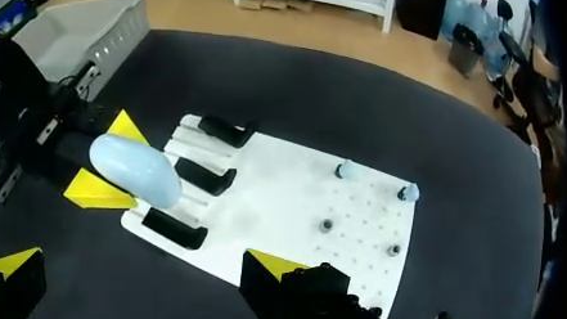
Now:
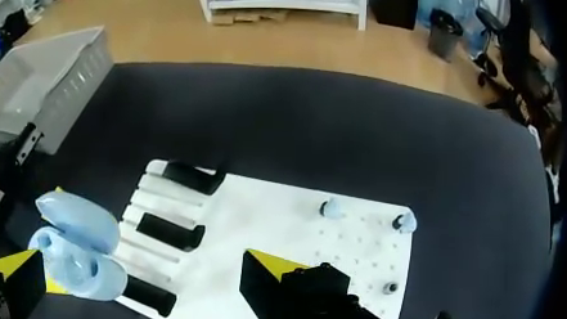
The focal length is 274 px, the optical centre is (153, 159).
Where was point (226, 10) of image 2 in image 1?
out of view
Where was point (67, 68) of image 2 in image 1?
[108, 27]
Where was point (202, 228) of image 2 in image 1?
[233, 171]
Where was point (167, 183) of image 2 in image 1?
[200, 135]
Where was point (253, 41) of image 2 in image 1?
[278, 28]
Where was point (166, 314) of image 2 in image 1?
[196, 247]
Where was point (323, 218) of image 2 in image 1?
[337, 179]
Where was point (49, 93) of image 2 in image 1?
[91, 47]
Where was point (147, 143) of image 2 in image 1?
[181, 100]
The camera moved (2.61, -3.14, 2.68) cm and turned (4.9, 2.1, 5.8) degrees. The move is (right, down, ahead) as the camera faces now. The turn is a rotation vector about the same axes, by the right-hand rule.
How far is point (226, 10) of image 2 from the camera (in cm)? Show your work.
Same point in image 1: out of view, so can't triangulate
Estimated depth ≈ 178.6 cm
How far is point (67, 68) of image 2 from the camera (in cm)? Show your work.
Same point in image 1: (108, 27)
Lens distortion: too large to triangulate
Estimated depth ≈ 38.2 cm
